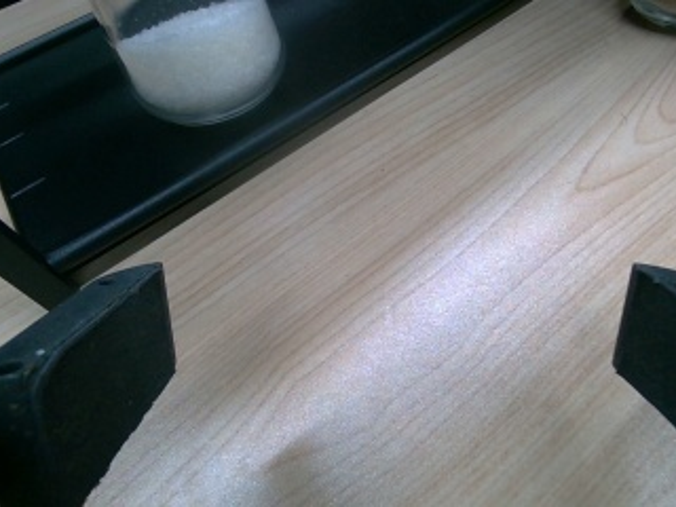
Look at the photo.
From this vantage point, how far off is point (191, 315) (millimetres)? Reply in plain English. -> The range from the camera to point (191, 315) is 144 millimetres.
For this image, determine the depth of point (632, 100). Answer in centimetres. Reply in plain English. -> From the lens, point (632, 100) is about 16.4 centimetres away.
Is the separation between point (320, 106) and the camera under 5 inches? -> No.
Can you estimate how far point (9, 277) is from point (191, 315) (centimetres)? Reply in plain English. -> Measured in 3D, the distance from point (191, 315) to point (9, 277) is 5.4 centimetres.
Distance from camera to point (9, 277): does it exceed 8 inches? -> No.
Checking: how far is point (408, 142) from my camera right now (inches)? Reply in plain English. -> The camera is separated from point (408, 142) by 6.9 inches.
